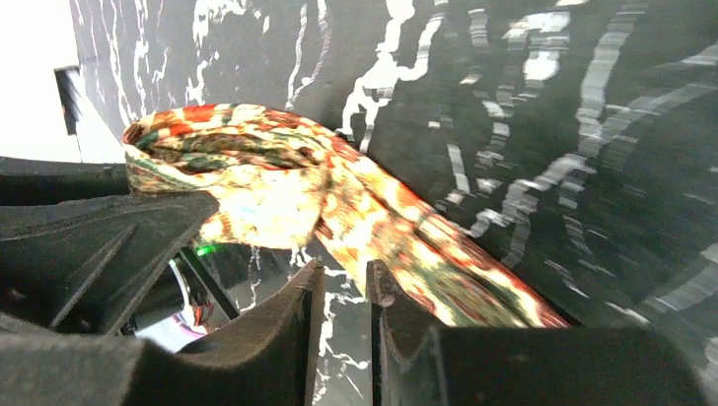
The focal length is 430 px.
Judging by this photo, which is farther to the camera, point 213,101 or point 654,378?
point 213,101

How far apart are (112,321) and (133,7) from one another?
0.801ft

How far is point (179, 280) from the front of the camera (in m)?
0.39

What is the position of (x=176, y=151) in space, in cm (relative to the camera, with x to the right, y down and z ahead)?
(-7.8, -2.2, 18.4)

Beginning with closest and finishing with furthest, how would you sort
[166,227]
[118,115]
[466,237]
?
[466,237] < [166,227] < [118,115]

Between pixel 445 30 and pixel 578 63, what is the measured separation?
4.5 cm

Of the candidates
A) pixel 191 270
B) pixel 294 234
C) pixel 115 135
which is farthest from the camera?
pixel 115 135

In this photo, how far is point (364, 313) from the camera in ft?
0.74

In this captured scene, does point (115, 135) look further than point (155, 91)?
Yes

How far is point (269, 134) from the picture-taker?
194mm

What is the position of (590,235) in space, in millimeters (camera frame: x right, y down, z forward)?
(70, 10, 128)

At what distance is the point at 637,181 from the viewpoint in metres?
0.12

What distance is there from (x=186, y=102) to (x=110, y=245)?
159 mm

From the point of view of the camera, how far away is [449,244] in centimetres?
16.2

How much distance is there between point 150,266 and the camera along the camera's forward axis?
0.612ft

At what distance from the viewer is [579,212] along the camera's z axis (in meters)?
0.13

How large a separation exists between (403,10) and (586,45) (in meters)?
0.06

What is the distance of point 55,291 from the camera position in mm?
165

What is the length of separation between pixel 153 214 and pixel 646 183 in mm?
174

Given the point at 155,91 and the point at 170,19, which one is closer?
the point at 170,19

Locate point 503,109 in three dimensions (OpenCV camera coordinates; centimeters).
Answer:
(4.6, -3.0, 13.7)

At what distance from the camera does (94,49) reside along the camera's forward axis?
1.358ft

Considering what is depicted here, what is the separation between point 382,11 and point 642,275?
12.3 cm
